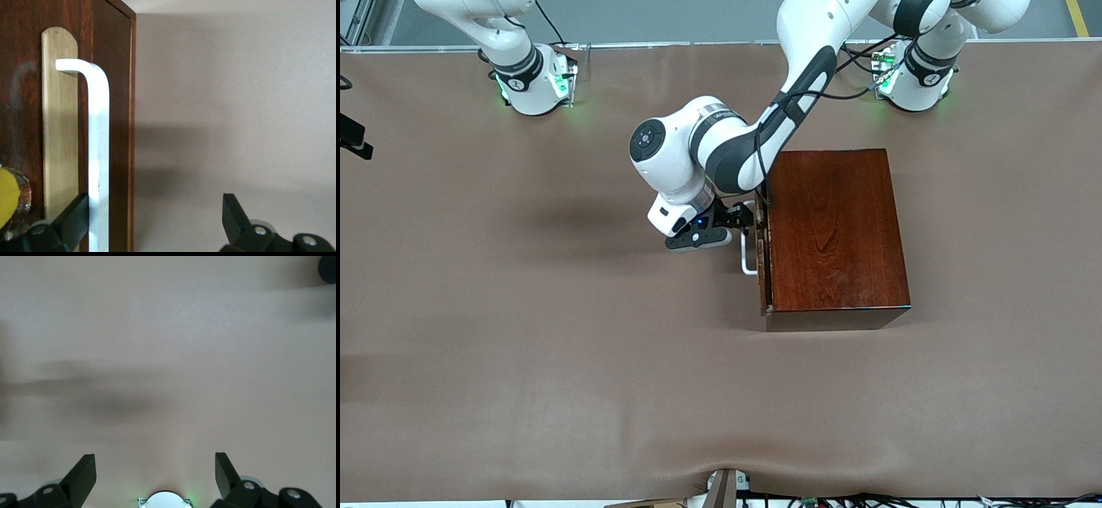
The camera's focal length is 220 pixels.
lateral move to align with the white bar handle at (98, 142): left: 0.035 m
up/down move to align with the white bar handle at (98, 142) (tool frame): up: 0.052 m
